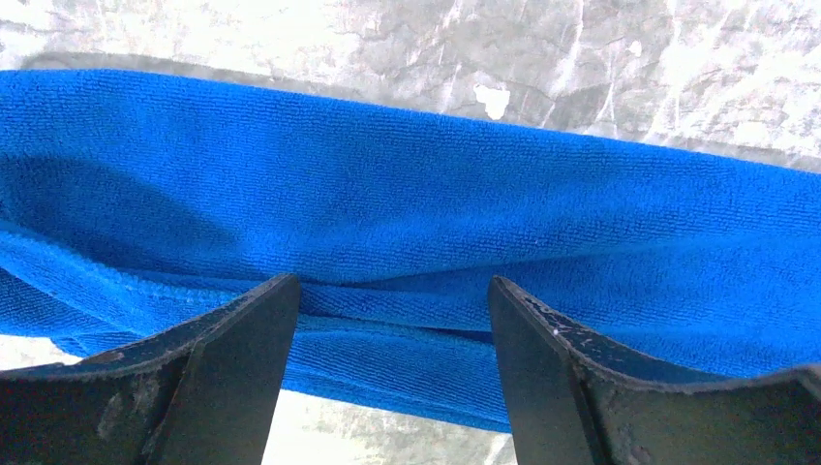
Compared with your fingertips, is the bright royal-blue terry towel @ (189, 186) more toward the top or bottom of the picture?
Top
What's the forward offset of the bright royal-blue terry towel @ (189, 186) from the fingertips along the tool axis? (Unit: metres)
Around 0.033 metres
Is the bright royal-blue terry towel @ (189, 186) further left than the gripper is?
Yes
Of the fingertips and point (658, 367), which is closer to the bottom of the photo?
Point (658, 367)
